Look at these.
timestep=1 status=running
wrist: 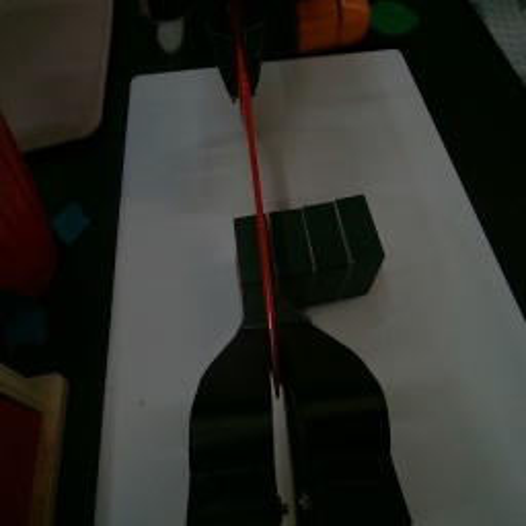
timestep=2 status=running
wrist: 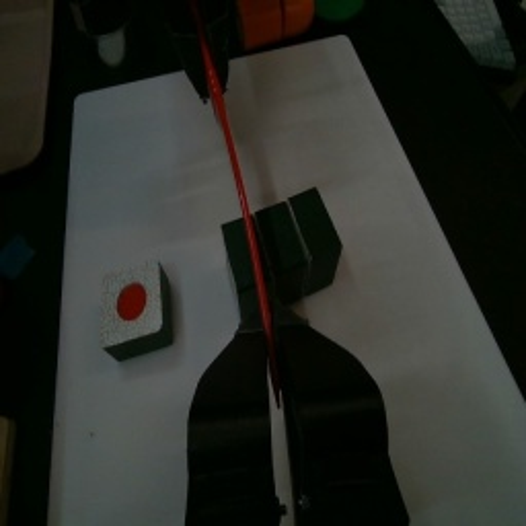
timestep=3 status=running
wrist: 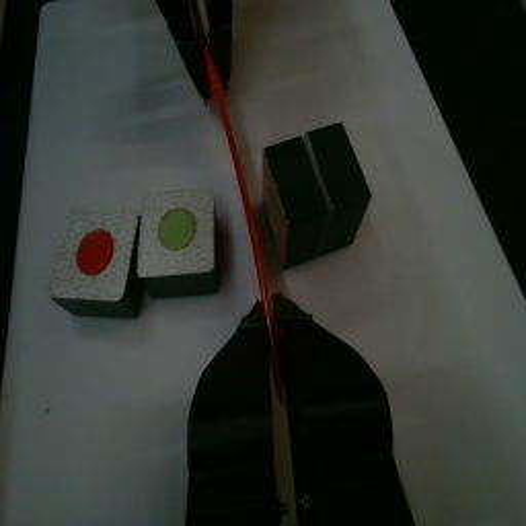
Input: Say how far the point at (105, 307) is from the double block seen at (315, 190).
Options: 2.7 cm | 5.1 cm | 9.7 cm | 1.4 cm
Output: 9.7 cm
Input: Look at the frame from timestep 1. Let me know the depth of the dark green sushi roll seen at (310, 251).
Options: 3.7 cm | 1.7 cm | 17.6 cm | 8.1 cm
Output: 17.6 cm
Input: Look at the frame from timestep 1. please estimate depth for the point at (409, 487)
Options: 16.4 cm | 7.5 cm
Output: 16.4 cm
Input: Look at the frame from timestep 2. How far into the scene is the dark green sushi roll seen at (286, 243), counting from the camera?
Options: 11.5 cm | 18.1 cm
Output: 18.1 cm
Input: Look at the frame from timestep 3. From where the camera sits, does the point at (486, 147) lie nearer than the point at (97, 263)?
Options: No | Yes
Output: No
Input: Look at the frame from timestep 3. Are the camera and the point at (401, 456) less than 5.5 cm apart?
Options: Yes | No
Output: No
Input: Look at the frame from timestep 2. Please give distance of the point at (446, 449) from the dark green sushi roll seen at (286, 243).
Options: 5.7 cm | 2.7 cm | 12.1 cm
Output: 12.1 cm
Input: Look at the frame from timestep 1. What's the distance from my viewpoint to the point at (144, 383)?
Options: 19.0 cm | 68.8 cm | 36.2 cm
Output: 19.0 cm
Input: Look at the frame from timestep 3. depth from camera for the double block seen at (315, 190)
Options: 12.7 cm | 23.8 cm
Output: 12.7 cm
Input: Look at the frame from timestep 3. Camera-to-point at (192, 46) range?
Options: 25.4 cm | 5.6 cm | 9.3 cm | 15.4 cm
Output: 15.4 cm
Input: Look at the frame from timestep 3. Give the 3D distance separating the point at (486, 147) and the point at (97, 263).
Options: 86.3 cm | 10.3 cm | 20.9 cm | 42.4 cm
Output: 20.9 cm
